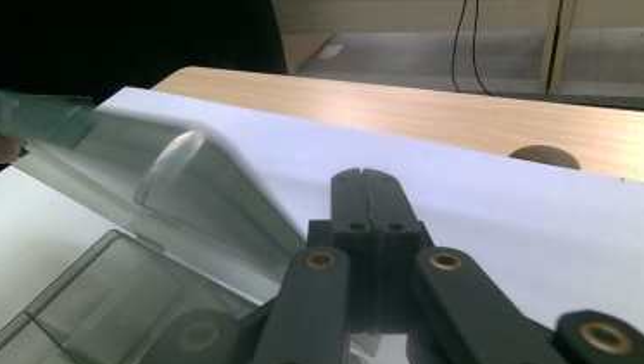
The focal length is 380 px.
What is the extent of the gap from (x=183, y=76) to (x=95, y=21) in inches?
15.85

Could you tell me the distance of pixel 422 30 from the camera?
4.439 feet

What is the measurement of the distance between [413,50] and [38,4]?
140.8 centimetres

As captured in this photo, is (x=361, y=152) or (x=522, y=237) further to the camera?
(x=361, y=152)

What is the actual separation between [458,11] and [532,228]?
124.0 centimetres

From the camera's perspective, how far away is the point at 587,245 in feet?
0.667

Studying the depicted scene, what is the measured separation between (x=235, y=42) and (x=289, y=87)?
75.2cm

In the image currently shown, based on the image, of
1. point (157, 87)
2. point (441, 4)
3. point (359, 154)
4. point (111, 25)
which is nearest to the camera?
point (359, 154)

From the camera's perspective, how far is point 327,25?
152.4 cm

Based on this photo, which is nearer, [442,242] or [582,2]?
[442,242]

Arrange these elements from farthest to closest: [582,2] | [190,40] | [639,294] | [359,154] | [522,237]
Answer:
[582,2]
[190,40]
[359,154]
[522,237]
[639,294]

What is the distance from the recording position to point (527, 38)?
1.618 metres

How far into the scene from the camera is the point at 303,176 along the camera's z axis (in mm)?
304

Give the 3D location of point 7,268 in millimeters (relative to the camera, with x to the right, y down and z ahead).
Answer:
(-262, 72, 317)

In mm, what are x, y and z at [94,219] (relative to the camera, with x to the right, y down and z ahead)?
(-202, 34, 335)

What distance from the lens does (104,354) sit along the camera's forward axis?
0.620 ft

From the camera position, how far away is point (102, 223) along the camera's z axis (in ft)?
1.078

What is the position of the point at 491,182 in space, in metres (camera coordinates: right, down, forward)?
(0.115, 0.000, 0.252)

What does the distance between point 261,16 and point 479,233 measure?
3.763ft

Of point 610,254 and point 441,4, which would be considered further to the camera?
point 441,4

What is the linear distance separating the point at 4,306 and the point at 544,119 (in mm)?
454

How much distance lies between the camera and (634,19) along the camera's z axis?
3.477 feet

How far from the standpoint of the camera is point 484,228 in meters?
0.228
